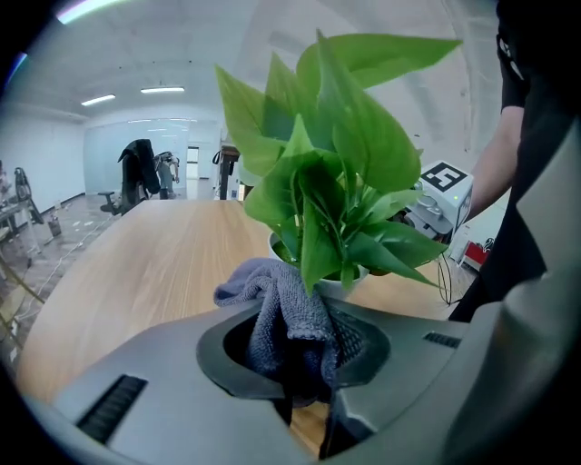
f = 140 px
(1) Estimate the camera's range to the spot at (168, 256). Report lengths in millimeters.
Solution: 204 mm or so.
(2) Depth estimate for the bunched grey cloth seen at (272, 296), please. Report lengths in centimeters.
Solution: Depth: 8.7 cm.
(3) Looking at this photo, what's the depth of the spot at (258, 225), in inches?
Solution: The spot at (258, 225) sits about 16.1 in away.
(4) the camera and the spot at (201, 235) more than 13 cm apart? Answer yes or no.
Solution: Yes.
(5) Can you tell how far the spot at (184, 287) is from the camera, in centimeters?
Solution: That's 16.2 cm.
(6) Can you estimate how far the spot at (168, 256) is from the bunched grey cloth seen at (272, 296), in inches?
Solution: About 9.6 in, straight-line.
